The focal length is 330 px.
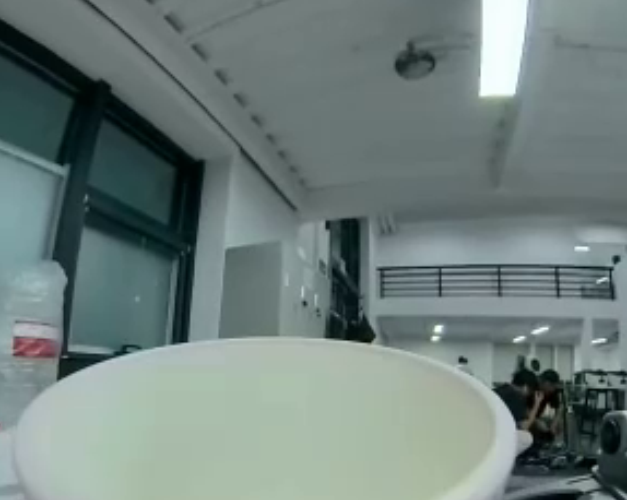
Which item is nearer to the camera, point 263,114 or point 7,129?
point 7,129

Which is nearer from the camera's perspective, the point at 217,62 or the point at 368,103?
the point at 217,62

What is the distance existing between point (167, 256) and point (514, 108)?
2391 millimetres

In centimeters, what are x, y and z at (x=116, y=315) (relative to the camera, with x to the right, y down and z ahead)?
(-106.2, 30.7, 157.8)

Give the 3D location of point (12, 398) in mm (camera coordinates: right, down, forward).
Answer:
(-772, 328, 573)

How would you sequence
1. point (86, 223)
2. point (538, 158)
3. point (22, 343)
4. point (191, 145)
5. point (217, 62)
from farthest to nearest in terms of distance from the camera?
1. point (538, 158)
2. point (191, 145)
3. point (217, 62)
4. point (86, 223)
5. point (22, 343)

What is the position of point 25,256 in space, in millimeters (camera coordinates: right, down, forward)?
(-1249, -58, 1162)

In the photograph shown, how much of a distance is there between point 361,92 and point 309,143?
2.072ft

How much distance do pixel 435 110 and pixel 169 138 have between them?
1.815 metres

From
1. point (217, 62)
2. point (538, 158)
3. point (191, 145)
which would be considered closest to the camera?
point (217, 62)

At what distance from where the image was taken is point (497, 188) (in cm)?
279.1

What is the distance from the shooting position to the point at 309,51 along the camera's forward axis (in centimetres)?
198.2

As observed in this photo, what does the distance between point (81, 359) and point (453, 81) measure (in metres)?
2.661

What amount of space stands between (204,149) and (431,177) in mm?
1920

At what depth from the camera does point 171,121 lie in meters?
2.028

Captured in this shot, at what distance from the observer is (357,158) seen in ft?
9.642

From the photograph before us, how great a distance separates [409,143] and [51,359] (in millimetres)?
2739

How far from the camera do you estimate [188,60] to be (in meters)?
1.862

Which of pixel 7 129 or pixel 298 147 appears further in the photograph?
pixel 298 147

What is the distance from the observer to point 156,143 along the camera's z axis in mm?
2088

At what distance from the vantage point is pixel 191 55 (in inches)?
73.67

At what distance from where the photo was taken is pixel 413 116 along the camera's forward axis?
2.451 metres

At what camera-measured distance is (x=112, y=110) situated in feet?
5.772
